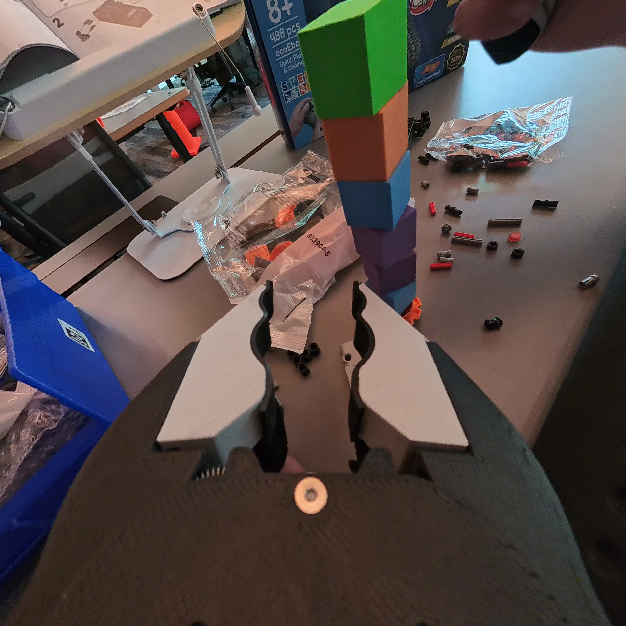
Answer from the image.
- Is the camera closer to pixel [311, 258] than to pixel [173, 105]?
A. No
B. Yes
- B
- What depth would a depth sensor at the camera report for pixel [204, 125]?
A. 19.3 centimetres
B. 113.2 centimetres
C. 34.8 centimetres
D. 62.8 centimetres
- C
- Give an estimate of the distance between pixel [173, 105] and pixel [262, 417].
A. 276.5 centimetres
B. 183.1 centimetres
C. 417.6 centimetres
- B
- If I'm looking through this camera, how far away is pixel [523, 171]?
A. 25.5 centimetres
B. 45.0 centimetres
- A
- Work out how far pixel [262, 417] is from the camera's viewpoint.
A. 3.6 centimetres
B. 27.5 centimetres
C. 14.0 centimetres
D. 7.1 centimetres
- D
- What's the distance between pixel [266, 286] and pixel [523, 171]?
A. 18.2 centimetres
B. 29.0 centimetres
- B
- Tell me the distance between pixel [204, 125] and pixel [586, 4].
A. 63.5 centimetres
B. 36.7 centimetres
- B
